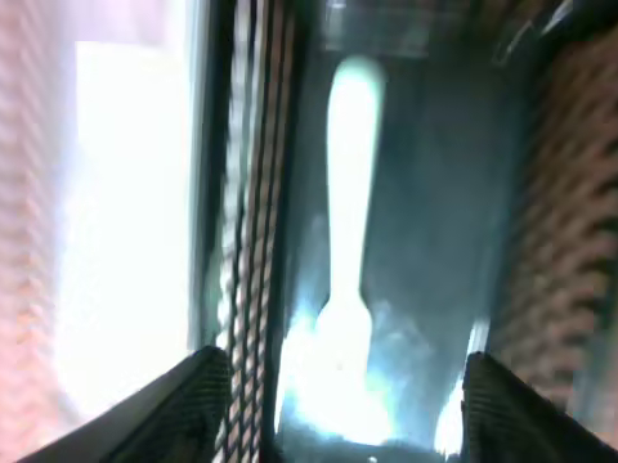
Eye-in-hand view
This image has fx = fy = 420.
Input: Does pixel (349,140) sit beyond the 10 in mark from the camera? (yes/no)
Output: No.
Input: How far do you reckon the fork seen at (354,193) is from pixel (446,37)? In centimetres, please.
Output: They're about 7.8 cm apart.
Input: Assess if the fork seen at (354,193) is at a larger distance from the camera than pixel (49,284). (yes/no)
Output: No.
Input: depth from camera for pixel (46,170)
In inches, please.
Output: Close to 8.9 in.
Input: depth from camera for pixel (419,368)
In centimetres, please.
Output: Roughly 20.5 cm.
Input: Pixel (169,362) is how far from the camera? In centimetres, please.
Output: Looks like 23.4 cm.
